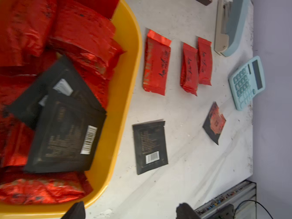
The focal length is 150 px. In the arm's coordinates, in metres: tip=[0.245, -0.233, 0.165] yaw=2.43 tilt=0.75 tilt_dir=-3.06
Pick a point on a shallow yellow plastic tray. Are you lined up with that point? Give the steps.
Shallow yellow plastic tray: at (127, 85)
Where the gripper would land if lowered straight down: (85, 173)
Error right in the image ~ 0.045 m
Error up in the image ~ 0.107 m
Image right, in the arm's axes = (cos(yaw), sin(yaw)) = (cos(2.43), sin(2.43)) = (-0.757, 0.653)
Image up, in the arm's axes = (-sin(yaw), cos(yaw)) = (-0.653, -0.757)
Move = error right * image right + error up * image up = 0.045 * (-0.757, 0.653) + 0.107 * (-0.653, -0.757) = (-0.104, -0.052) m
Goal = tip + move = (0.245, -0.233) + (-0.104, -0.052) = (0.141, -0.285) m
Distance to move = sqrt((-0.104)**2 + (-0.052)**2) = 0.116 m
Lined up (within 0.02 m)? 0.116 >= 0.02, so no
